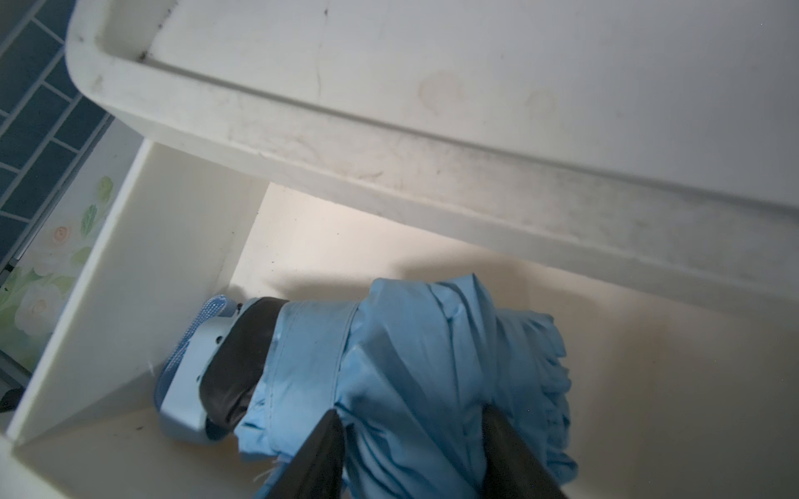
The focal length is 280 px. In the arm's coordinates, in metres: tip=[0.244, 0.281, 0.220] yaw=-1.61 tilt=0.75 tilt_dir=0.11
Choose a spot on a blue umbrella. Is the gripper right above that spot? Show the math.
Blue umbrella: at (410, 366)
Where the gripper would land: (404, 419)
Gap right in the image ≈ 0.003 m
Gap up in the image ≈ 0.017 m
Image right, in the arm's axes = (cos(yaw), sin(yaw)) = (cos(-1.61), sin(-1.61)) = (-0.039, -0.999)
Image up, in the arm's axes = (-sin(yaw), cos(yaw)) = (0.999, -0.039)
Move = gap right × image right + gap up × image up = 0.003 × (-0.039, -0.999) + 0.017 × (0.999, -0.039) = (0.017, -0.004) m
Goal = tip + move = (0.244, 0.281) + (0.017, -0.004) = (0.261, 0.277) m
Length of the move = √(0.017² + (-0.004)²) = 0.017 m
Lined up (within 0.02 m)? 0.017 < 0.02, so yes
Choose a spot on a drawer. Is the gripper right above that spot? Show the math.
Drawer: at (130, 281)
Where the gripper would land: (404, 419)
Gap right in the image ≈ -0.117 m
Gap up in the image ≈ 0.045 m
Image right, in the arm's axes = (cos(yaw), sin(yaw)) = (cos(-1.61), sin(-1.61)) = (-0.039, -0.999)
Image up, in the arm's axes = (-sin(yaw), cos(yaw)) = (0.999, -0.039)
Move = gap right × image right + gap up × image up = -0.117 × (-0.039, -0.999) + 0.045 × (0.999, -0.039) = (0.050, 0.115) m
Goal = tip + move = (0.244, 0.281) + (0.050, 0.115) = (0.294, 0.396) m
Length of the move = √(0.050² + 0.115²) = 0.125 m
Lined up (within 0.02 m)? 0.125 ≥ 0.02, so no
